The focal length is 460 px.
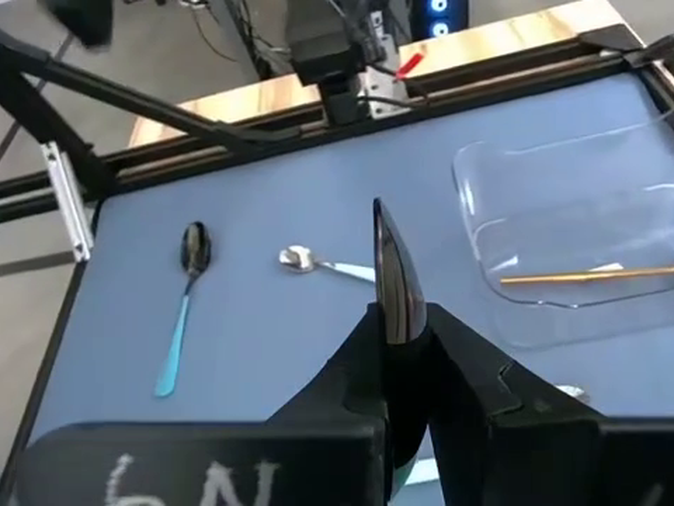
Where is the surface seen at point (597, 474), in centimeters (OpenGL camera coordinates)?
(2.2, -1.9, -3.7)

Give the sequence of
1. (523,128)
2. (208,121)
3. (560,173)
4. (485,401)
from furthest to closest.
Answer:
(208,121)
(523,128)
(560,173)
(485,401)

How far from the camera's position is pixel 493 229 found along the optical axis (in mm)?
470

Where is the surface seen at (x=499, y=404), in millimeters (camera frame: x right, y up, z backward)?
(22, -21, -61)

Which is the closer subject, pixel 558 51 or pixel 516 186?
pixel 516 186

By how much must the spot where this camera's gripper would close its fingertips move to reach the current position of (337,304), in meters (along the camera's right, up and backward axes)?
(-0.017, -0.035, -0.364)

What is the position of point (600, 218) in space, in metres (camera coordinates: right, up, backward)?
(0.267, 0.035, -0.442)

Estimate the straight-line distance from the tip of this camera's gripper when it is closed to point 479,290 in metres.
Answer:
0.35

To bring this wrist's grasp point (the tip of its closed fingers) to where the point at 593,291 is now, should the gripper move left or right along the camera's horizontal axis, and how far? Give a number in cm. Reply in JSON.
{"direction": "right", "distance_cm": 21.7}

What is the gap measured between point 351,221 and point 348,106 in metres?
0.16

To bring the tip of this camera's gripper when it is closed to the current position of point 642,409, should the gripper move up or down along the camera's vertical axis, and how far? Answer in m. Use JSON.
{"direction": "down", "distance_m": 0.106}

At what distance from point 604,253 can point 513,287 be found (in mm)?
94

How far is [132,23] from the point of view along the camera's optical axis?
9.974 feet

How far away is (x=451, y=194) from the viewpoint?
1.684 feet

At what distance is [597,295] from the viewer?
400mm

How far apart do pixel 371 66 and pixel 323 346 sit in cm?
38.0

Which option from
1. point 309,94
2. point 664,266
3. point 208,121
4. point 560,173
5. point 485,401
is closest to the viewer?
point 485,401

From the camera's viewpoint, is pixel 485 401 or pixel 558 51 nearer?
pixel 485 401

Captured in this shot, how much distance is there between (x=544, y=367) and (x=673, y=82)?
39.0 centimetres

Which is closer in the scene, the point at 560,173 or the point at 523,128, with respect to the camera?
the point at 560,173

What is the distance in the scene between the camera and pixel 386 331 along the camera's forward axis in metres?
0.09

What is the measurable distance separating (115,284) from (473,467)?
1.929ft

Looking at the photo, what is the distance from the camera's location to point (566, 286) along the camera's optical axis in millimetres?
413

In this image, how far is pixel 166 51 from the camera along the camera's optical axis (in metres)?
2.65

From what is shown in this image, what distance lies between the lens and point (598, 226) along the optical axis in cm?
43.8

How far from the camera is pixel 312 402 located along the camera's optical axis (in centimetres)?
6.3

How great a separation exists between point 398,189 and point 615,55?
32.5 cm
